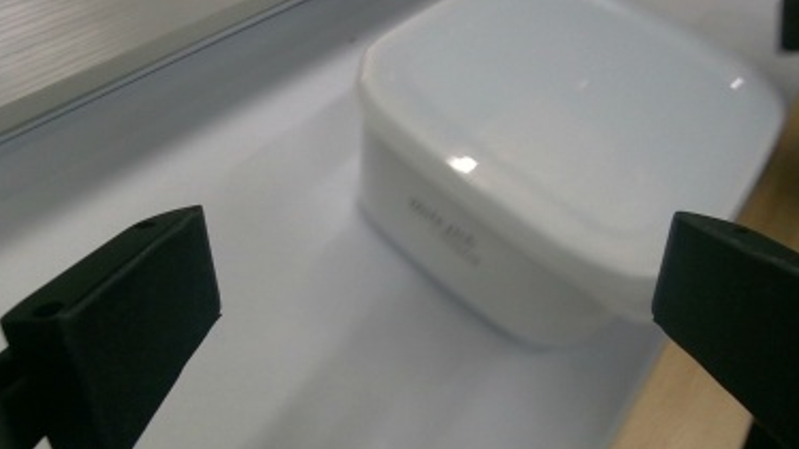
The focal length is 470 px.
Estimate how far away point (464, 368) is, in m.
0.158
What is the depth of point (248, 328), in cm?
15.5
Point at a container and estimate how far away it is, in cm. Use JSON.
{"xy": [571, 142], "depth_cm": 13.4}
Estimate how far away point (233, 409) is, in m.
0.140
